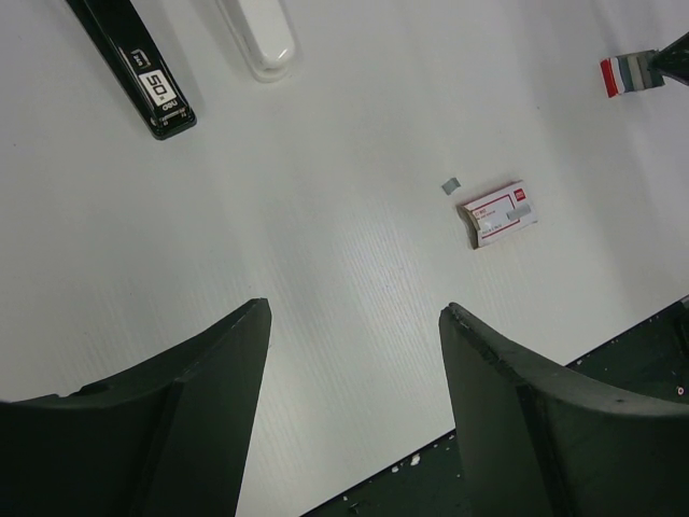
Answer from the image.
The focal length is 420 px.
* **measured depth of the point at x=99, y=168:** 11.0 inches
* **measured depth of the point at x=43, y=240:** 10.5 inches
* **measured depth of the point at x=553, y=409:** 2.5 inches
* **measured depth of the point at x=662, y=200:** 17.3 inches
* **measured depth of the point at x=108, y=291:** 10.9 inches
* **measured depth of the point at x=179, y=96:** 10.5 inches
